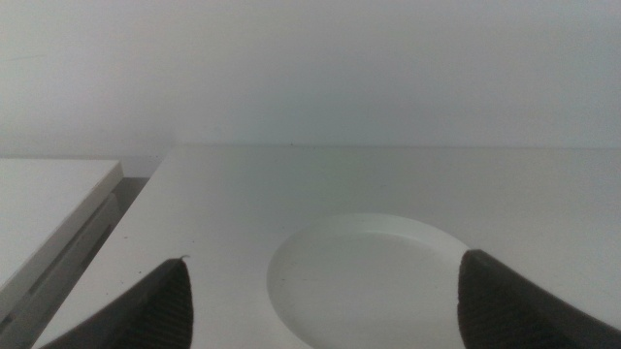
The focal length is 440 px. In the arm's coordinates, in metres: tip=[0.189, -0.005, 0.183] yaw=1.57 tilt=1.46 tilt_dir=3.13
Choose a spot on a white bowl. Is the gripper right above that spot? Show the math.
White bowl: pixel (369, 281)
Spot straight below the gripper: below the picture
Gap right in the picture ≈ 0.051 m
Gap up in the picture ≈ 0.199 m
Picture right, in the arm's axes = (cos(yaw), sin(yaw)) = (cos(1.57), sin(1.57)) = (0.001, 1.000)
Picture up, in the arm's axes = (-sin(yaw), cos(yaw)) = (-1.000, 0.001)
Move = gap right * picture right + gap up * picture up = 0.051 * (0.001, 1.000) + 0.199 * (-1.000, 0.001) = (-0.199, 0.051) m
New position = tip + move = (0.189, -0.005) + (-0.199, 0.051) = (-0.010, 0.046) m
Distance to move = sqrt((-0.199)^2 + 0.051^2) = 0.205 m
Lined up (within 0.02 m)? 0.205 >= 0.02, so no
